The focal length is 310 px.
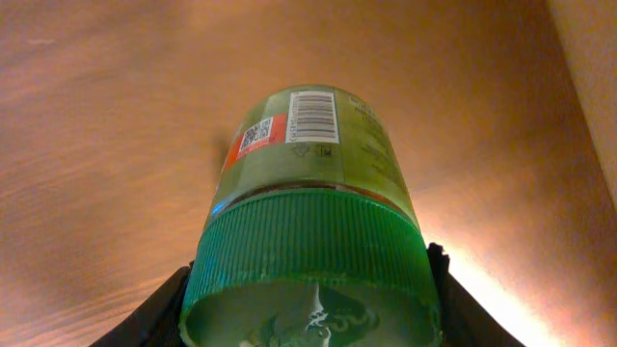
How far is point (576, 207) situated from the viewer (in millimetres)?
406

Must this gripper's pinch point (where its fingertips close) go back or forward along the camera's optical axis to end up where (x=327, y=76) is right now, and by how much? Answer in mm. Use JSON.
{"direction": "forward", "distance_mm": 276}

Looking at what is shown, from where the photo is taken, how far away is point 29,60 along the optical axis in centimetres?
34.6

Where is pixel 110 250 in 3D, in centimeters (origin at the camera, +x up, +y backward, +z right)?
(-9.0, -35.9, -22.6)

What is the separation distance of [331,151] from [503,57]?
41.4 centimetres

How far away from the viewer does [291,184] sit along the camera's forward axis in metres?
0.074

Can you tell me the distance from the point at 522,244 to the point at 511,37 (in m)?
0.264

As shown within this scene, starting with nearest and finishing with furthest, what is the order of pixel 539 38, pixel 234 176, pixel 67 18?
1. pixel 234 176
2. pixel 67 18
3. pixel 539 38

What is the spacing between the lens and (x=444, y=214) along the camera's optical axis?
0.390m

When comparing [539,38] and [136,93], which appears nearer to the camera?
[136,93]

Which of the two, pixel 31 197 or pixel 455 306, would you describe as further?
pixel 31 197

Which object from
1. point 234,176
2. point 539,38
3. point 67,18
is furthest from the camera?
point 539,38

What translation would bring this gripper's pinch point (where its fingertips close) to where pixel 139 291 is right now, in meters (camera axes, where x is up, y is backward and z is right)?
(-0.104, -0.268, -0.194)

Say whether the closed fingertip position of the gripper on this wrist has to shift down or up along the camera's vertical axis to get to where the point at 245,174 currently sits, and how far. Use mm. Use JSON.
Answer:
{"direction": "up", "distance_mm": 34}

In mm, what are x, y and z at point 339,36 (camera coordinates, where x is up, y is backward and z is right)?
(162, -370, 40)

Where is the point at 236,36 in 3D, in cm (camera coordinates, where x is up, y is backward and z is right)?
(15.9, -36.2, -8.0)

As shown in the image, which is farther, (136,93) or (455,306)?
(136,93)

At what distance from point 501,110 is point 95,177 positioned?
49.6cm

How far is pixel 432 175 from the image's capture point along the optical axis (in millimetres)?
387

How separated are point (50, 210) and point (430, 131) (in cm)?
45.5

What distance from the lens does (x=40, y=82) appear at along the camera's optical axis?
0.348 metres

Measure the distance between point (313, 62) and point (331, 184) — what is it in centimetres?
32.4

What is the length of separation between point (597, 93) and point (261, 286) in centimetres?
50.9

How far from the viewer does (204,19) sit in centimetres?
35.8

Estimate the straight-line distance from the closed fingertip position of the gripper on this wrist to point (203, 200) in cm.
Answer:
29.5

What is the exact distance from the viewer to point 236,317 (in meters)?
0.067

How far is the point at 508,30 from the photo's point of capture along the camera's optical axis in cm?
38.8
